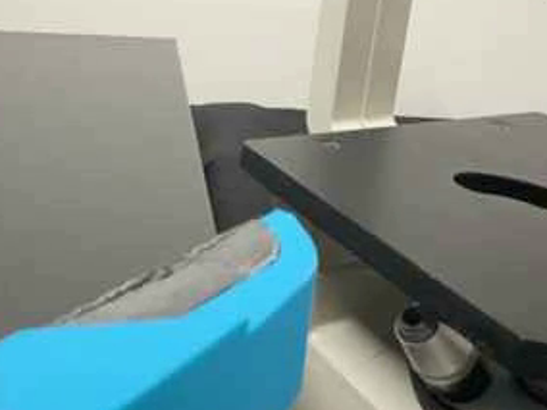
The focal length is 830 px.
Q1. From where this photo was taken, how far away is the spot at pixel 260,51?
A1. 104.3 centimeters.

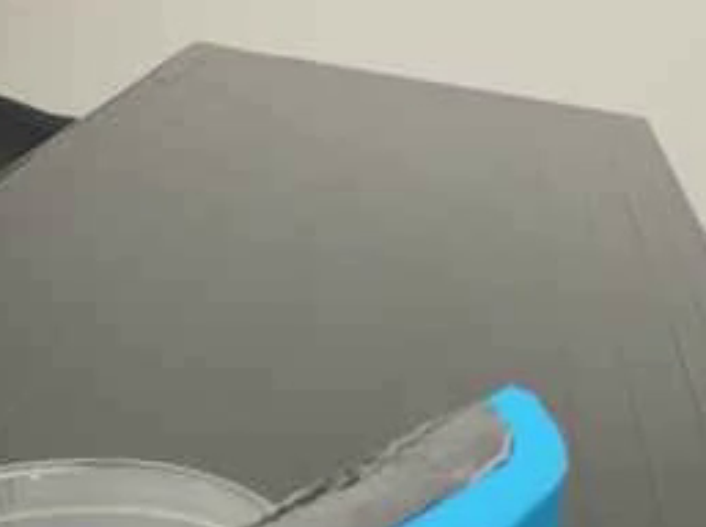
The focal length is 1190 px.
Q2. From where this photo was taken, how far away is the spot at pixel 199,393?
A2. 27.8 centimeters.

